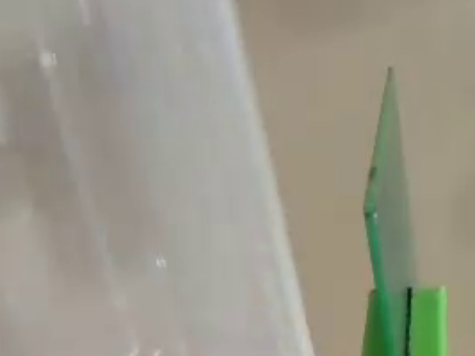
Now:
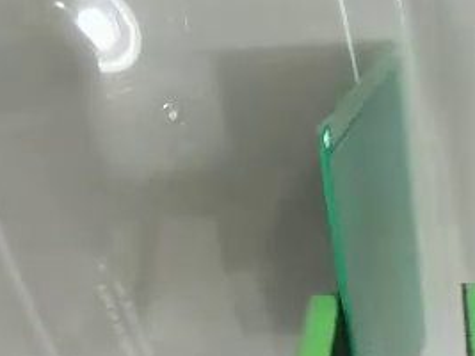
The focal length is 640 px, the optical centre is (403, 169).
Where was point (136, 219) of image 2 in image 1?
out of view
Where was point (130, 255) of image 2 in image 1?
out of view
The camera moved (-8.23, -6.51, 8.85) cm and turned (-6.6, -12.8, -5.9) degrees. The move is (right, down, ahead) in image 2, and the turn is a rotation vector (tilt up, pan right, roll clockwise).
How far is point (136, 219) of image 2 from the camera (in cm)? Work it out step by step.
Same point in image 1: out of view, so can't triangulate
Depth ≈ 17.0 cm
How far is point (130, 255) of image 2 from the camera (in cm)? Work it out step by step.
Same point in image 1: out of view, so can't triangulate
Depth ≈ 17.2 cm
